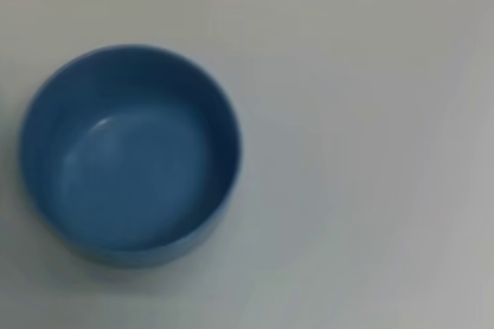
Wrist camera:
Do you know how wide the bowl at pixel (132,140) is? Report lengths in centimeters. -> around 11.7 cm
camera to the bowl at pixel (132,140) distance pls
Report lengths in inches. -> around 16.6 in
